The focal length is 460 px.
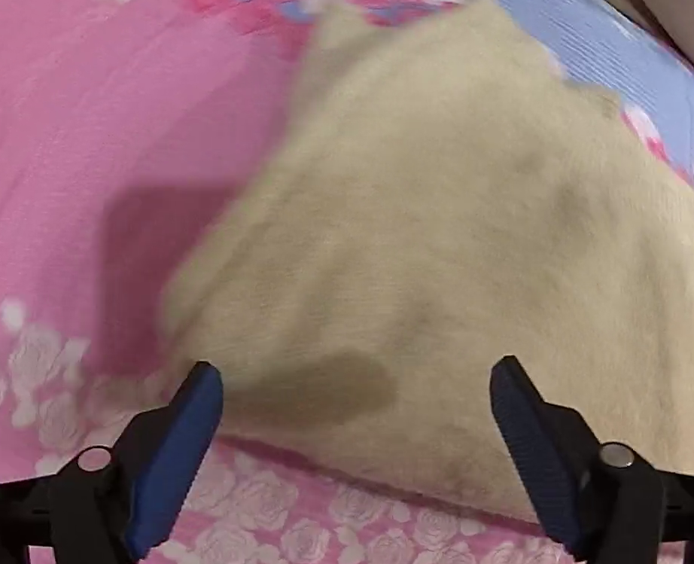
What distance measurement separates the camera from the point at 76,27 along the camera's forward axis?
18.6 cm

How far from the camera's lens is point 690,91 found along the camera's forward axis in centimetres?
32.5

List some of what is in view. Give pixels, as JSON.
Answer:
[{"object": "sweater", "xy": [508, 264]}]

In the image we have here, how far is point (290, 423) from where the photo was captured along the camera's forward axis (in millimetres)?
157

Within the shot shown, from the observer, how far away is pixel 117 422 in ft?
0.506

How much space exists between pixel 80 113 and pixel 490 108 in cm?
20.6

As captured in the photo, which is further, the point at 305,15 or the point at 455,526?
the point at 305,15

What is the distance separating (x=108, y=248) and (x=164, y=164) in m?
0.044

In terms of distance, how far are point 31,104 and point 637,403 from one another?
1.139 ft

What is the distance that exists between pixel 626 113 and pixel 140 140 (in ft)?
1.049

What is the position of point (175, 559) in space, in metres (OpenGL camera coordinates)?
(-0.066, -0.107, -0.144)

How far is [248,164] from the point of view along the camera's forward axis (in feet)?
0.640

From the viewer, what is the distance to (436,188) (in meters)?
0.197

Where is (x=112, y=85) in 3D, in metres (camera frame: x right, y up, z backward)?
(-0.114, 0.092, -0.185)

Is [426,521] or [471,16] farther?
[471,16]

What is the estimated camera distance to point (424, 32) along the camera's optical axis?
216mm

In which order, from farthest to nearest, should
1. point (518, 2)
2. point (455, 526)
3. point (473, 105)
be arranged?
point (518, 2) > point (473, 105) > point (455, 526)

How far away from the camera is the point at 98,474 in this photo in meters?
0.069
